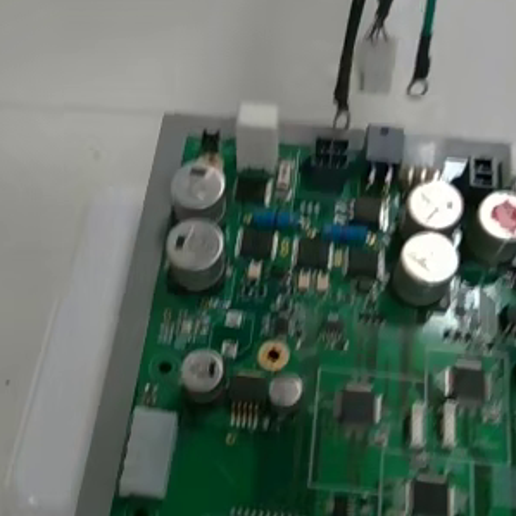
<question>How much jaw opening does the small white connector at pixel (258, 133) require?</question>
<answer>0.6in.</answer>
<question>From this vantage point, how far off is the board?</question>
<answer>8.0in.</answer>
